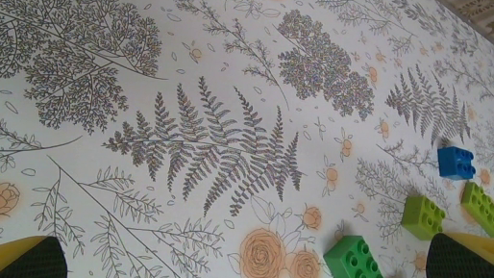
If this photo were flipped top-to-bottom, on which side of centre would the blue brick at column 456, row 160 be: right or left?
Right.
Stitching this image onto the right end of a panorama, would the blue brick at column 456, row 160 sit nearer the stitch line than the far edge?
No.
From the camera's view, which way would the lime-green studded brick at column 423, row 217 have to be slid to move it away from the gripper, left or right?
Right.
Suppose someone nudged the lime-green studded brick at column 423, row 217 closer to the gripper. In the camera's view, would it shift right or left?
Left.
